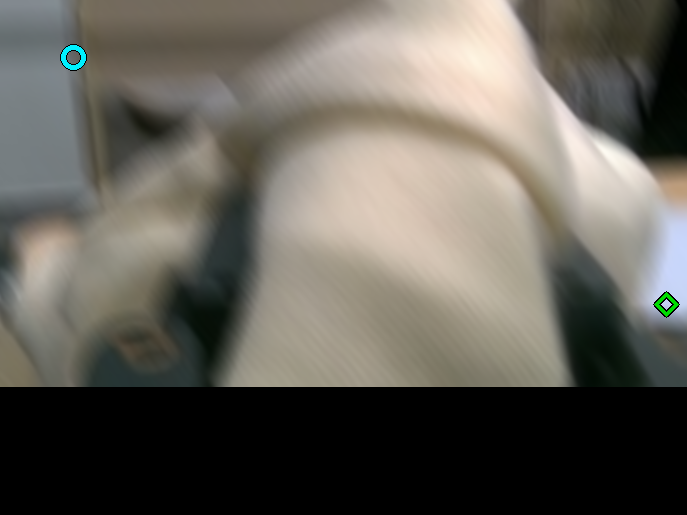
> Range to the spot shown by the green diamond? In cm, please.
about 49.8 centimetres
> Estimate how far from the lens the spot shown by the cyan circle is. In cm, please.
about 138.1 centimetres
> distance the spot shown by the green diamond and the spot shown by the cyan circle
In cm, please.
about 124.2 centimetres
